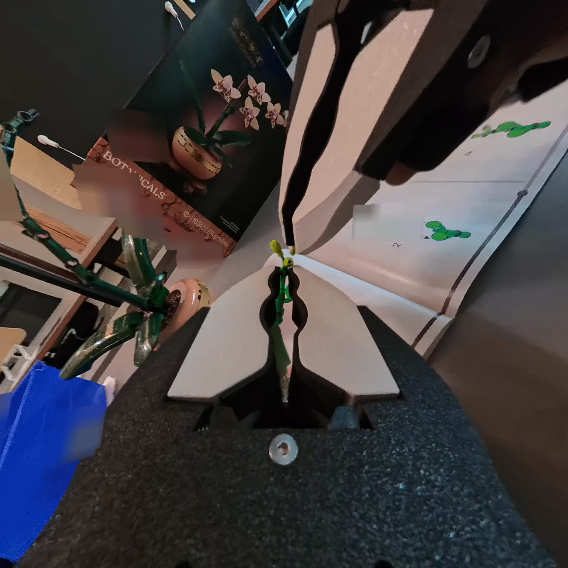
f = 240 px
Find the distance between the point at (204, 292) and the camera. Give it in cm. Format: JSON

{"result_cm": 22.0}

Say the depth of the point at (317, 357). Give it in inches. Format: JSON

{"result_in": 2.9}

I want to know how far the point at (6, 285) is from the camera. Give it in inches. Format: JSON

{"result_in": 189.7}

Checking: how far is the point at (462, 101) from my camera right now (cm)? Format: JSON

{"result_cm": 7.3}

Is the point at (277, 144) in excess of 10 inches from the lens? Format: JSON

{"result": true}

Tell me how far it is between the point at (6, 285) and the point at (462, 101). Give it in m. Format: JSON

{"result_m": 7.388}

